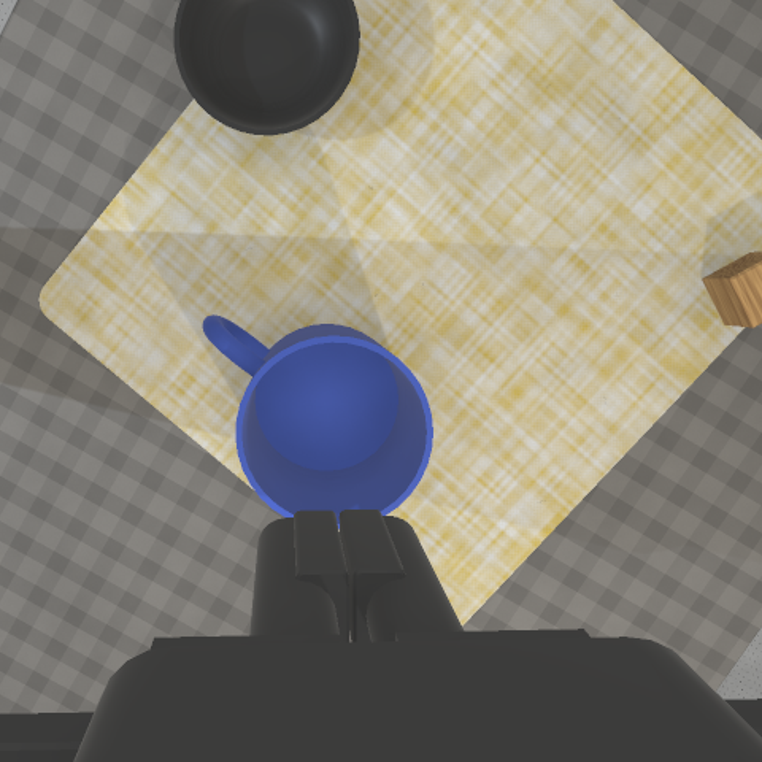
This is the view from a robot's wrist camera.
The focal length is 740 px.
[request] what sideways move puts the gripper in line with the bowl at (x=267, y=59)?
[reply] It's 1.9 cm left.
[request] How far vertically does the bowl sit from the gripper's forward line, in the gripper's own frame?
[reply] The bowl is 16.9 cm up.
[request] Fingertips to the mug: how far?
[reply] About 29.0 cm.
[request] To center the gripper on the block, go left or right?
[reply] Right!
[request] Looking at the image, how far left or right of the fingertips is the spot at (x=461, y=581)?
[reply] Estimate: 9.8 cm right.
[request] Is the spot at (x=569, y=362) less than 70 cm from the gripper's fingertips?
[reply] yes
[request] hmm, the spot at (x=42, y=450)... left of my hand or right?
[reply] Pretty sure it's left.
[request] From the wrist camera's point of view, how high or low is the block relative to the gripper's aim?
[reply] About 4.3 cm up.
